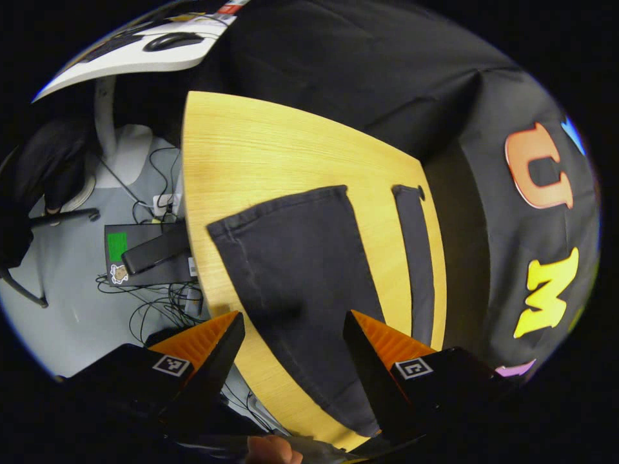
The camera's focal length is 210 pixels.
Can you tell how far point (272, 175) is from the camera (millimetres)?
Looks like 205 mm.

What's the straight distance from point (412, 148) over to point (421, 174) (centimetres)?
That's roughly 13.9 cm.

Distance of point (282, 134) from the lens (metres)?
0.229 m or so.

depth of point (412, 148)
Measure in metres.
The depth is 0.654 m.

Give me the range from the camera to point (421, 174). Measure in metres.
Approximately 0.613 m.

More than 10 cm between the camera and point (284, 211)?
yep

